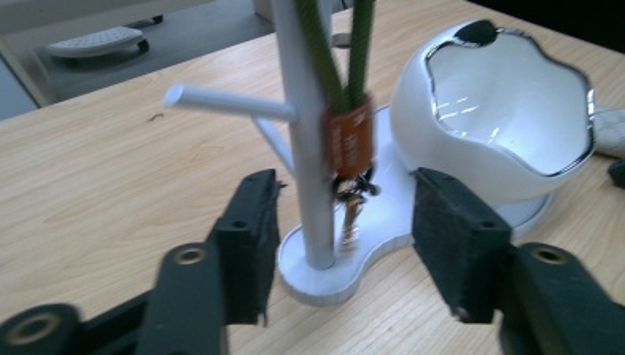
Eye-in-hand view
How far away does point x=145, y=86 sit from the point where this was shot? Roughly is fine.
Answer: 0.42 meters
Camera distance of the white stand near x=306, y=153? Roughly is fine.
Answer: 0.16 meters
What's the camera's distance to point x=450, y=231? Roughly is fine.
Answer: 0.08 meters
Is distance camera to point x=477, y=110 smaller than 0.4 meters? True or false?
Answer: true
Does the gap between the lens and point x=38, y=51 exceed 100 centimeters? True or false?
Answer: true
